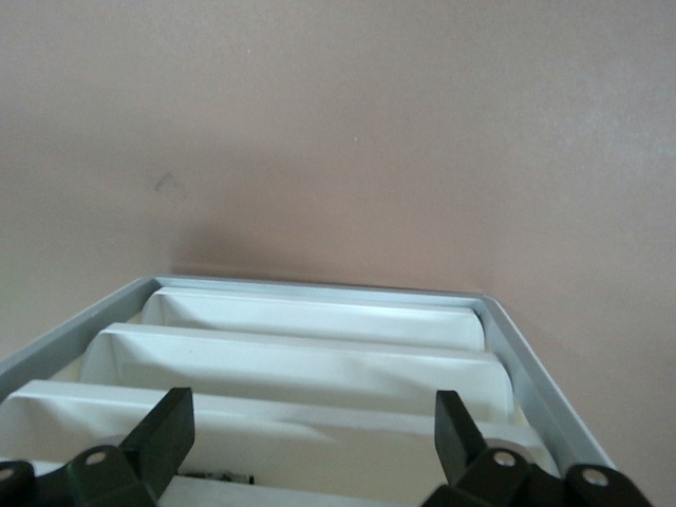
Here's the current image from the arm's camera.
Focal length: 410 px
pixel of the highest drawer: 317,449
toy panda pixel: Can't see any toy panda.
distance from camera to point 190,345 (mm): 255
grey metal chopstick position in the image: Not in this picture.
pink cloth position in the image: Not in this picture.
